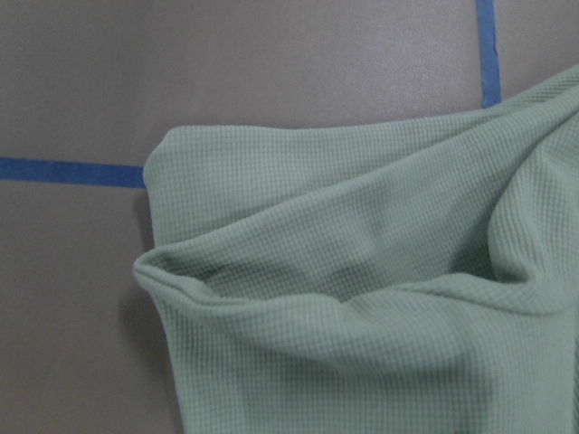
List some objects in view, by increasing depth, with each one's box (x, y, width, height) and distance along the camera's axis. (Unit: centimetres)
1. blue tape strip: [0, 157, 145, 31], 18.0 cm
2. blue tape strip: [476, 0, 25, 108], 20.5 cm

